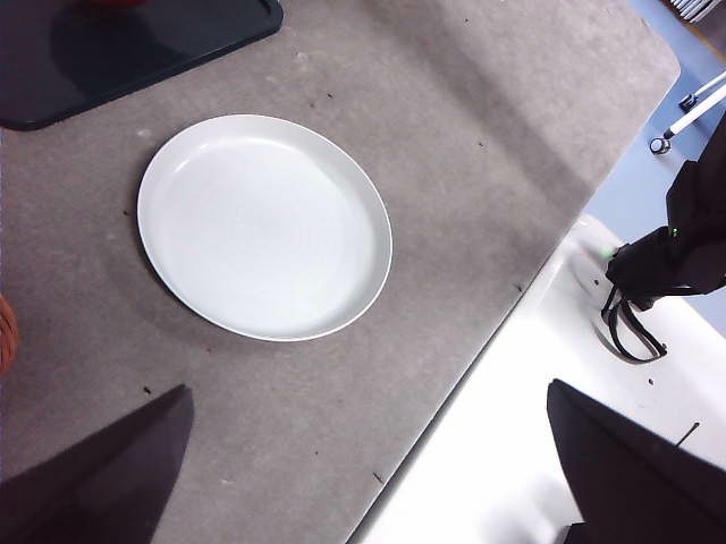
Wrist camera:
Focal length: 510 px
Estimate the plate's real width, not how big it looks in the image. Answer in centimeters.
Approx. 18.9 cm.

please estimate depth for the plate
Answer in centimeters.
Approx. 39.0 cm.

